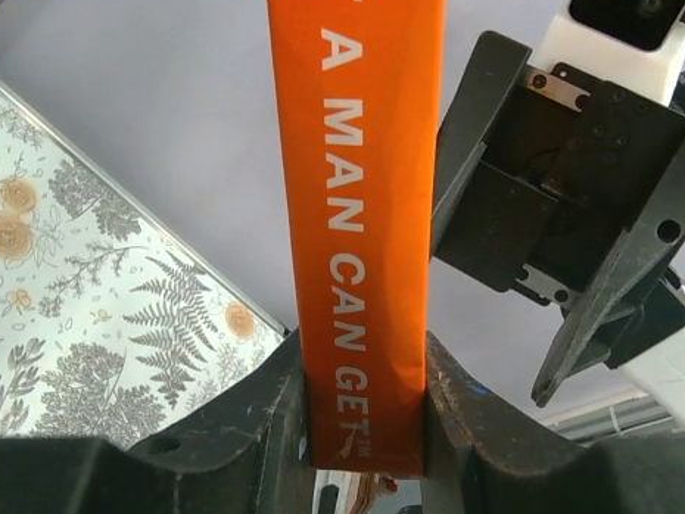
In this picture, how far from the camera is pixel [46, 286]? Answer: Maybe 45.9 cm.
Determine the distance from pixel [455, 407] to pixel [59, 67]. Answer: Estimated: 55.6 cm.
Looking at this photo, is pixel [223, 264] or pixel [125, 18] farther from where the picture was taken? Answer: Pixel [223, 264] is more distant.
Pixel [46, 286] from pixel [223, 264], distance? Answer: I'd say 21.8 cm.
